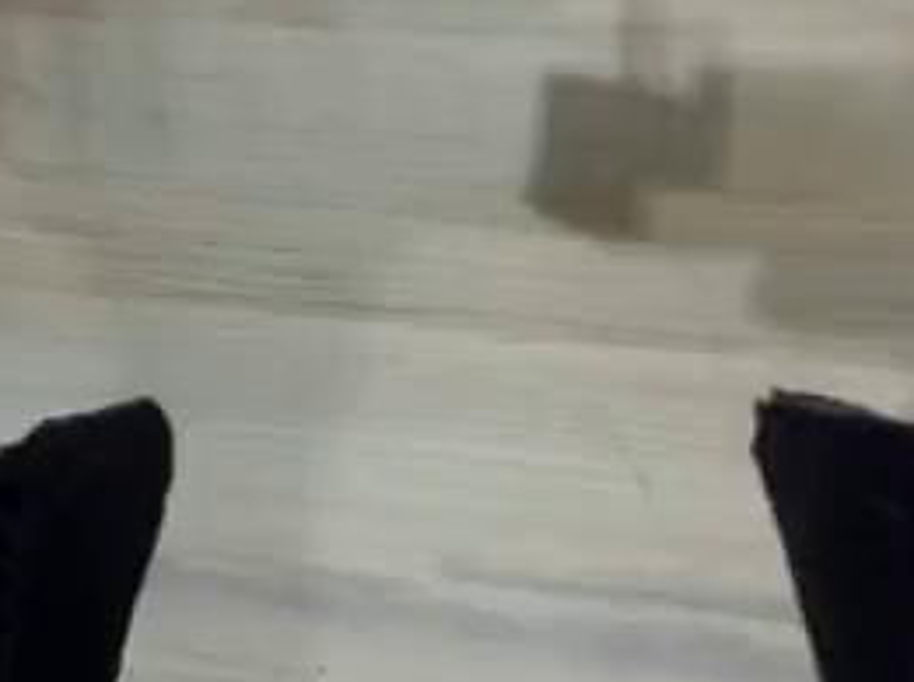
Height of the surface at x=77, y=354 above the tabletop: 0 centimeters
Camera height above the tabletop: 36 centimeters
